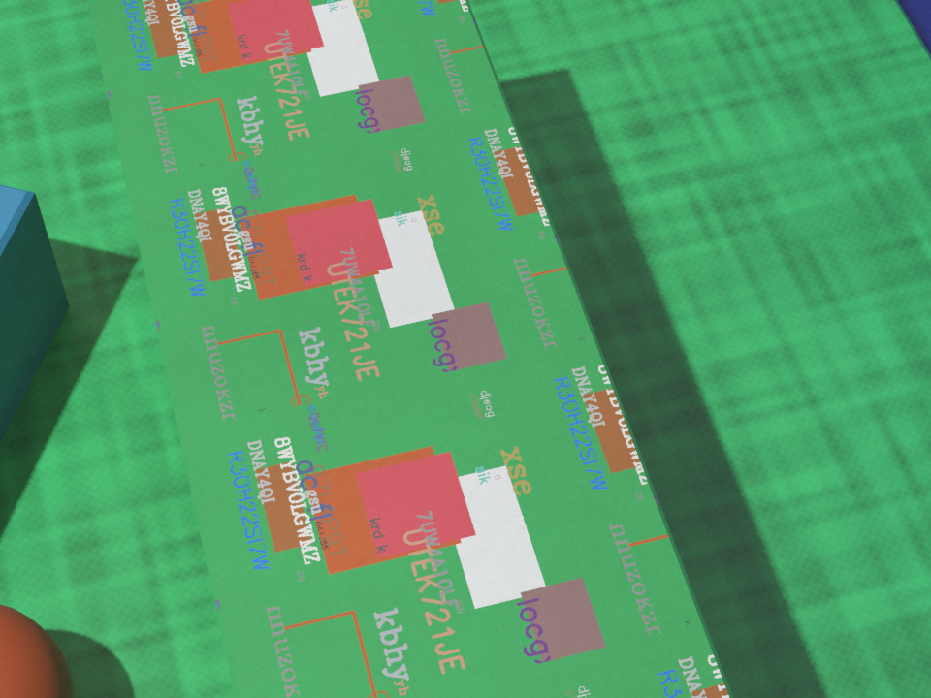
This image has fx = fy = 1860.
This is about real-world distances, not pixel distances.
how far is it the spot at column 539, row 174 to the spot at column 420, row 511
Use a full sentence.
A string stretched from the spot at column 539, row 174 to the spot at column 420, row 511 would measure 15.7 centimetres.
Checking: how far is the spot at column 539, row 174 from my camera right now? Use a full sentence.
The spot at column 539, row 174 is at a depth of 45.4 centimetres.
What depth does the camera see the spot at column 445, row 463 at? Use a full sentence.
Measured from the camera, the spot at column 445, row 463 is 32.2 centimetres away.
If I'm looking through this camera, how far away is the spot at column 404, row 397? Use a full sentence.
Along the camera's viewing axis, the spot at column 404, row 397 is 33.0 centimetres out.
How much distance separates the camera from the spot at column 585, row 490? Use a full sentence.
Relative to the camera, the spot at column 585, row 490 sits at a depth of 31.8 centimetres.
